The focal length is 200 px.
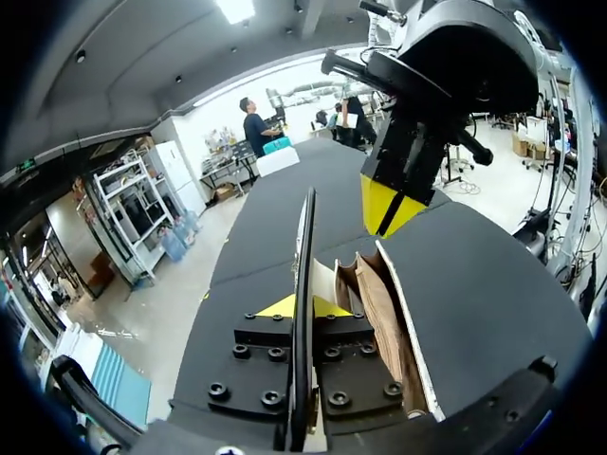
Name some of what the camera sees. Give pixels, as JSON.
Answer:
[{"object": "bag", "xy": [383, 313]}]

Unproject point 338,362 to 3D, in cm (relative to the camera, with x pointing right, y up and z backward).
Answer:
(1.3, -5.1, -6.1)

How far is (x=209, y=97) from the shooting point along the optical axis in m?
4.103

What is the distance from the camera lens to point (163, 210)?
3.280 metres

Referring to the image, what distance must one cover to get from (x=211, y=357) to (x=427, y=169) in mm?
418

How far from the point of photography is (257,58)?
3.582m

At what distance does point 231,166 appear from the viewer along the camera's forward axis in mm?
4640

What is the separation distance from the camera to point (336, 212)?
0.592 metres

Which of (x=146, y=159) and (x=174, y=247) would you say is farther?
(x=146, y=159)

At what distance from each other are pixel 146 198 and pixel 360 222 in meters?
4.055

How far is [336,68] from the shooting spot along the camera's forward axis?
0.311 feet

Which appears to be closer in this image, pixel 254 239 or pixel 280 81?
pixel 254 239

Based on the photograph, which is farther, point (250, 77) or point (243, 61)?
point (250, 77)

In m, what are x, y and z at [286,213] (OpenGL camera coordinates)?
(-0.058, 0.042, -0.707)

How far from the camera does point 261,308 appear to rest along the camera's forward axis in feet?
1.197

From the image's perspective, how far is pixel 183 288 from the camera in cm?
199.2

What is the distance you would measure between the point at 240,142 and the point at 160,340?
14.696 ft

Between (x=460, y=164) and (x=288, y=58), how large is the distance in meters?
4.588
